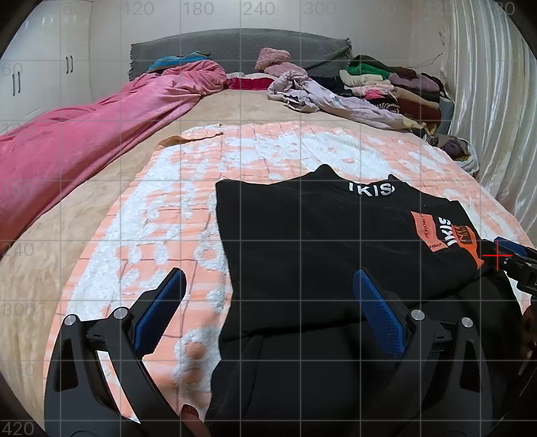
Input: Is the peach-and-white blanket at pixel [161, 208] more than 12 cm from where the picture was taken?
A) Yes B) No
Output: A
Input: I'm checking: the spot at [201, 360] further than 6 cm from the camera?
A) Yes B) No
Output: A
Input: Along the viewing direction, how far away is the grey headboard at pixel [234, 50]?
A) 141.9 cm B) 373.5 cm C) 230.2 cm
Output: A
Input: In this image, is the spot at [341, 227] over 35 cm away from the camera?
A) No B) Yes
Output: A
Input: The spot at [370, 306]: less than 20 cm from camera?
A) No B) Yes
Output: B
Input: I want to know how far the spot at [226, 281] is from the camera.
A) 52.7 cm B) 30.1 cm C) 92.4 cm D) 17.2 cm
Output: D
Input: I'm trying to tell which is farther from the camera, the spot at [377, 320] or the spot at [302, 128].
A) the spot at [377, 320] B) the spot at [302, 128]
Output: B
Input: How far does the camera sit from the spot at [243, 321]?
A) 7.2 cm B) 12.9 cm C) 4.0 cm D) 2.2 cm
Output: B
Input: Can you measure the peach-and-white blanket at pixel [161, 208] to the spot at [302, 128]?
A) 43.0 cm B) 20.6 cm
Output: A
